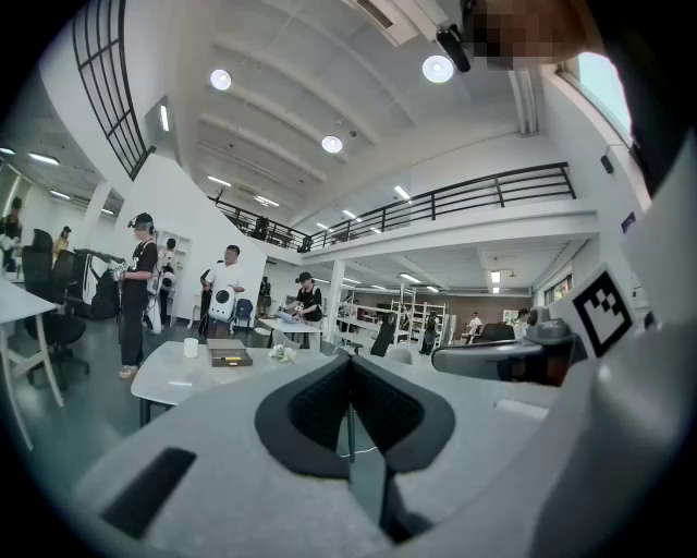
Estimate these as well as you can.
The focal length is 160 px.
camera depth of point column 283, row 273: 278.4in.
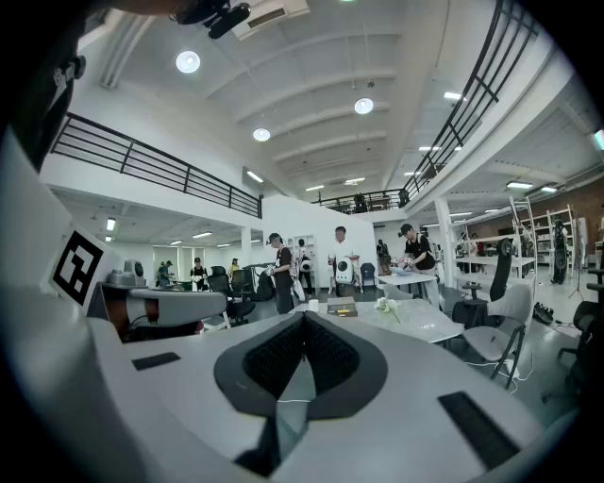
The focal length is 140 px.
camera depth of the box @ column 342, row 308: 44.3in.
